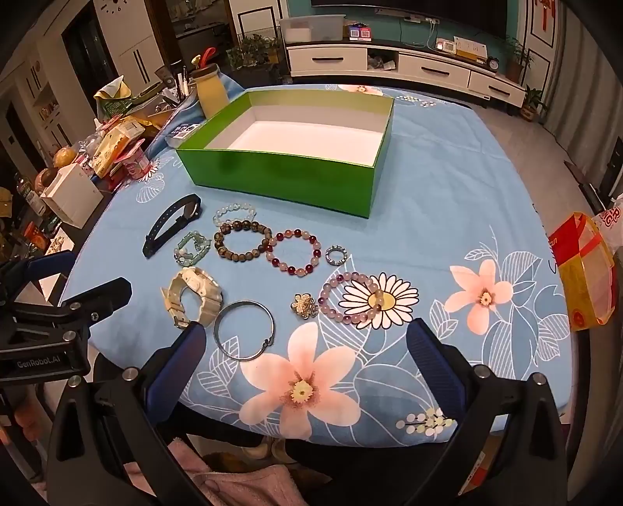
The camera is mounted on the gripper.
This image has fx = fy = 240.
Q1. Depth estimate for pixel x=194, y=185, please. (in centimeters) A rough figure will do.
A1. 34 centimeters

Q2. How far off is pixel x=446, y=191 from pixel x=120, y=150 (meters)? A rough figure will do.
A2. 0.58 meters

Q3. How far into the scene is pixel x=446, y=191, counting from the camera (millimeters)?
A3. 282 millimeters

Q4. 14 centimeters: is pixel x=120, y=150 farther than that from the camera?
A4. Yes

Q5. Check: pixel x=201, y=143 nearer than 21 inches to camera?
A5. Yes

